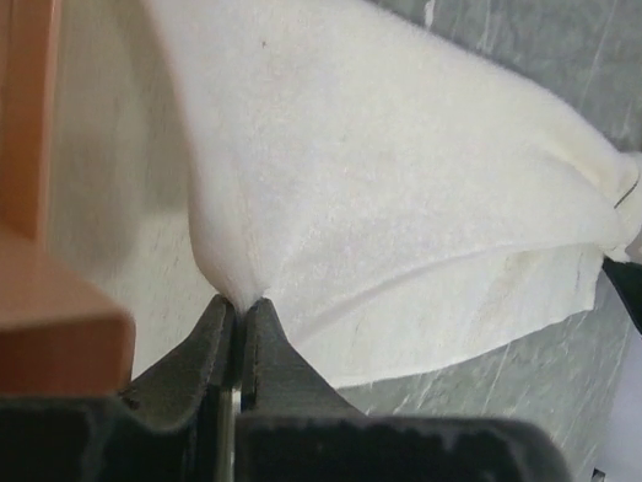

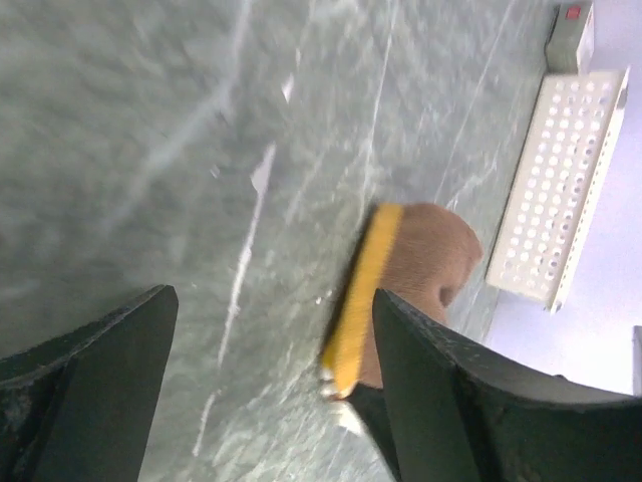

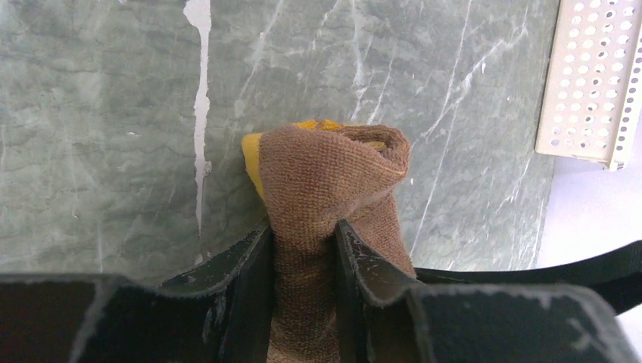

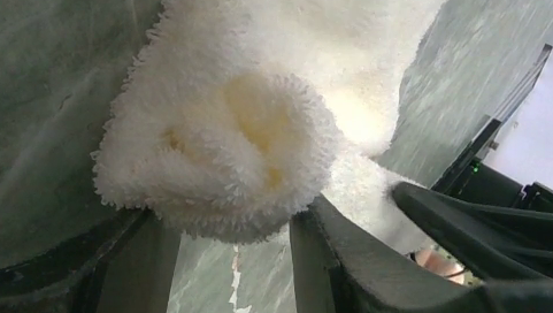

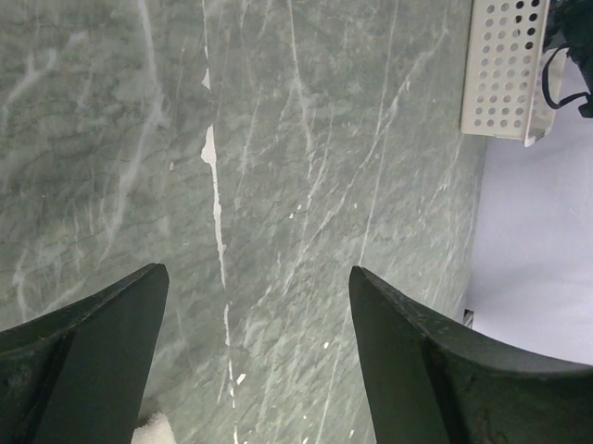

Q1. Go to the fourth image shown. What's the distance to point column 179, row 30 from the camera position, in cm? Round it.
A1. 11 centimetres.

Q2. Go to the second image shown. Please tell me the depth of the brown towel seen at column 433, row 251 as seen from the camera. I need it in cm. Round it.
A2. 25 centimetres from the camera.

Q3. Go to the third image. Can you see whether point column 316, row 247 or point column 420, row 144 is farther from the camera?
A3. I think point column 420, row 144.

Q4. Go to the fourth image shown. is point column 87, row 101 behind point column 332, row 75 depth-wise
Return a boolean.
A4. false

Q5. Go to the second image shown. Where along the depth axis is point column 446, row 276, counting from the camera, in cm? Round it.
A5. About 26 centimetres.

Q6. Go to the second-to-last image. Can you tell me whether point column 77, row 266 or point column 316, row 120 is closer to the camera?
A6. Looks like point column 77, row 266.

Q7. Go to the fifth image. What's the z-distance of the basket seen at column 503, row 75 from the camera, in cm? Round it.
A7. Maybe 49 centimetres.

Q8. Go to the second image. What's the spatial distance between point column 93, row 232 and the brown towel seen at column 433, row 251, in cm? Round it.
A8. That's roughly 18 centimetres.

